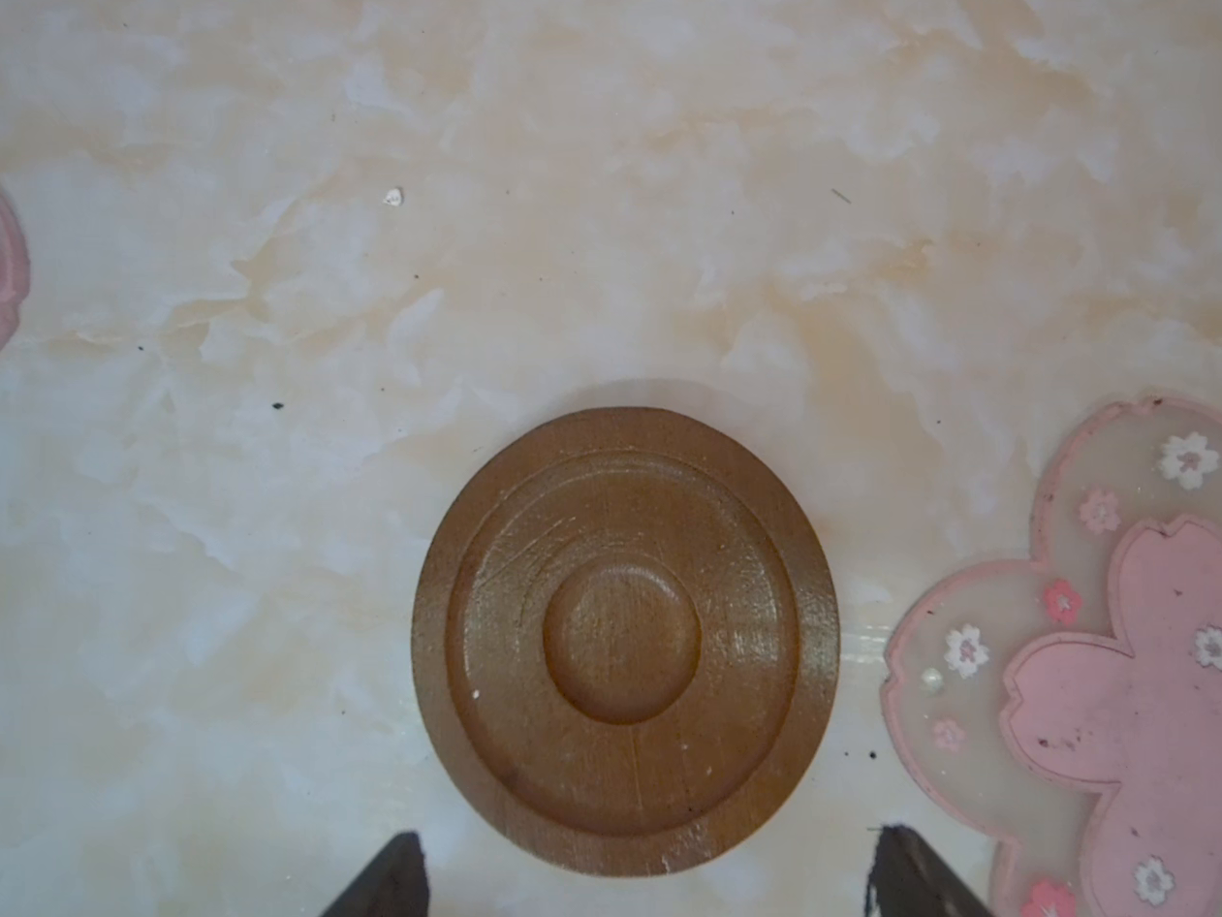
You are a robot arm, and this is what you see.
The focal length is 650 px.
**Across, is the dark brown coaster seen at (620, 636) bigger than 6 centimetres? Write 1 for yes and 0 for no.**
1

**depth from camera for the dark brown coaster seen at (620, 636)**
16.7 centimetres.

